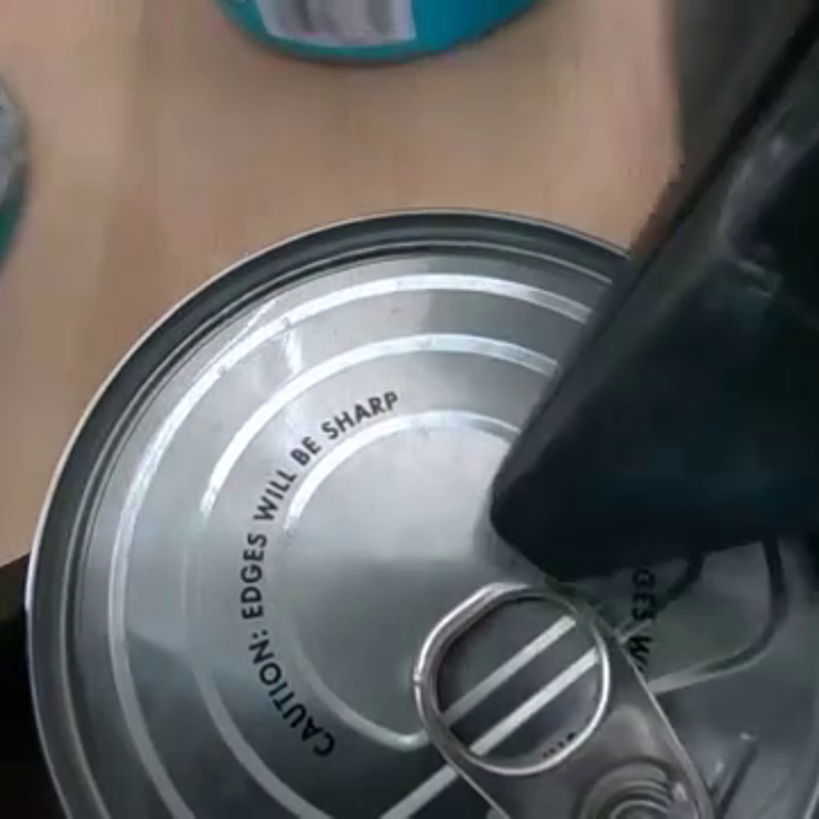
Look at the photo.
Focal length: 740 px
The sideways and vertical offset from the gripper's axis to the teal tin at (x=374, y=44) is 0.008 meters to the left and 0.075 meters up.
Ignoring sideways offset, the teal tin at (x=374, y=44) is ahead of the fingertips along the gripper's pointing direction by 0.063 meters.
